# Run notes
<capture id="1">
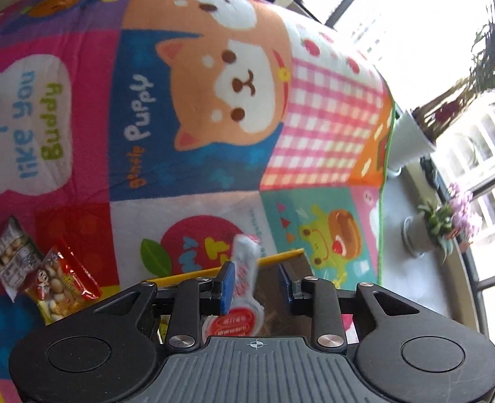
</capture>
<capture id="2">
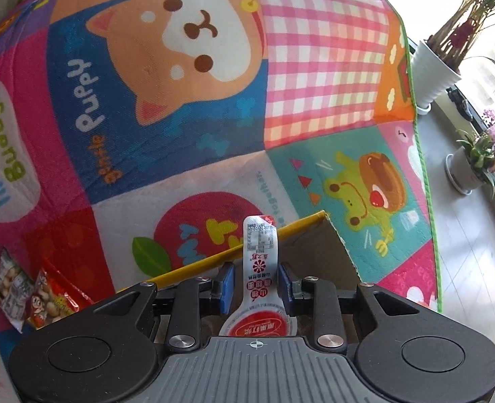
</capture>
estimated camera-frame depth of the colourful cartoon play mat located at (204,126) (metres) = 0.24
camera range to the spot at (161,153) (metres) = 0.23
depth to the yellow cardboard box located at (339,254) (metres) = 0.18
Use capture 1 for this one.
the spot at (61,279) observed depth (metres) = 0.19
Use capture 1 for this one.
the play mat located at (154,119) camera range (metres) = 0.23
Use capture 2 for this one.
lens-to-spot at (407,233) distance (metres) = 0.28
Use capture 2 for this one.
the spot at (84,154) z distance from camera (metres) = 0.19
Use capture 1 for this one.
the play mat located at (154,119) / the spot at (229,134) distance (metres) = 0.09
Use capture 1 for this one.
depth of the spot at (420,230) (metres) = 1.25
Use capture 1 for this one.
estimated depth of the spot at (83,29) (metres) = 0.17
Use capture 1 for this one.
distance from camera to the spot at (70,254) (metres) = 0.20
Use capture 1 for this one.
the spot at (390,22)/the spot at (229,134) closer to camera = spot at (229,134)
